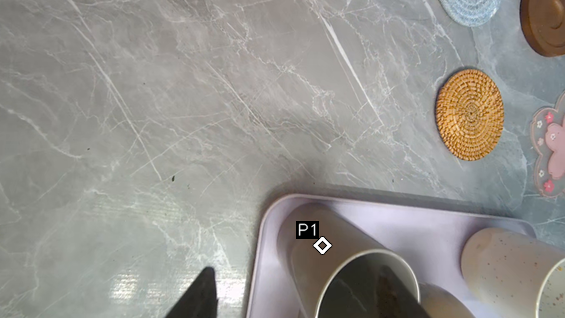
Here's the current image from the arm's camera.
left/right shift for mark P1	right by 0.7 in
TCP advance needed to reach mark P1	3.6 in
